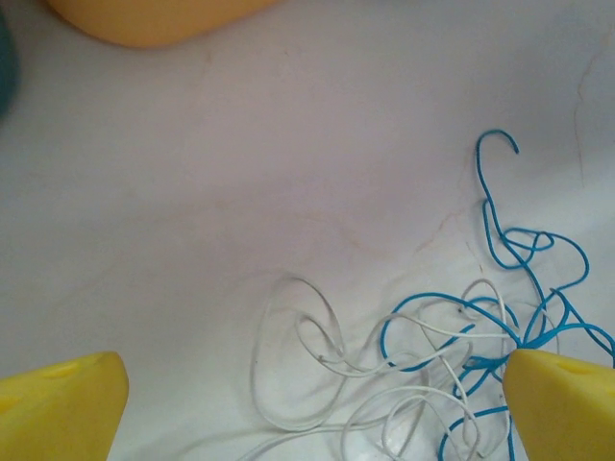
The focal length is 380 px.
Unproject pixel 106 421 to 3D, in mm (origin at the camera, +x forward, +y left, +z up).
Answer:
(87, 47, -45)

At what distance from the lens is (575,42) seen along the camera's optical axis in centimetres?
31.2

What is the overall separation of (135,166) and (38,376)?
10.8cm

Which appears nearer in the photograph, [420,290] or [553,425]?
[553,425]

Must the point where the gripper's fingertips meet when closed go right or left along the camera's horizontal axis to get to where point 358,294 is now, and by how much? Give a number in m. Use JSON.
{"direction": "right", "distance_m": 0.024}

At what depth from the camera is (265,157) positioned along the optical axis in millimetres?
189

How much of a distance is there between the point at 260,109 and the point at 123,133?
0.220ft

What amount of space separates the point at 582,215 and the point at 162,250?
0.272m

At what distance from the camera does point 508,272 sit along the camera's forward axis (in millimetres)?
224

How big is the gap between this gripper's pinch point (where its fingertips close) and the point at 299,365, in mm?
80

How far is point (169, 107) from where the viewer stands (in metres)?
0.179

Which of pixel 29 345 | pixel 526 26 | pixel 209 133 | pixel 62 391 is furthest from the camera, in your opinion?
pixel 526 26

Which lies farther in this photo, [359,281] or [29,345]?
[359,281]

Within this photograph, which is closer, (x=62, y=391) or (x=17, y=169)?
(x=62, y=391)

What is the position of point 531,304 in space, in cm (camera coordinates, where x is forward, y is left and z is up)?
(22.3, -13.3, -4.5)

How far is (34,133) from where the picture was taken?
0.156 meters

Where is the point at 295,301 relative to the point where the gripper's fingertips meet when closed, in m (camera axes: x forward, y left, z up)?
(0.082, 0.007, 0.002)

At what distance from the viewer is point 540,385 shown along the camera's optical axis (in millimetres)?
80

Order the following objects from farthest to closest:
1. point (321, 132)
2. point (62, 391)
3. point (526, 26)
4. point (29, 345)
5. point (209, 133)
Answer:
point (526, 26) > point (321, 132) > point (209, 133) > point (29, 345) > point (62, 391)

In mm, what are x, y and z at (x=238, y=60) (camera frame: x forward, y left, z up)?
(198, 37, 90)

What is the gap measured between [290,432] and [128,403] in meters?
0.067

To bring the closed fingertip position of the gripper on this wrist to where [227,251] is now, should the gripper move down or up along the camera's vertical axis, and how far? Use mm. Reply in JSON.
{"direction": "up", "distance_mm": 25}

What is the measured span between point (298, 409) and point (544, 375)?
0.111 meters

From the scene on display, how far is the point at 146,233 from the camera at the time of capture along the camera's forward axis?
0.161 m

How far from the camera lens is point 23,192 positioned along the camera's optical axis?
0.149 m

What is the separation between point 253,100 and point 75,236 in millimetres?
105

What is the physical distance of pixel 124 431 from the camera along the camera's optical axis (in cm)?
14.0
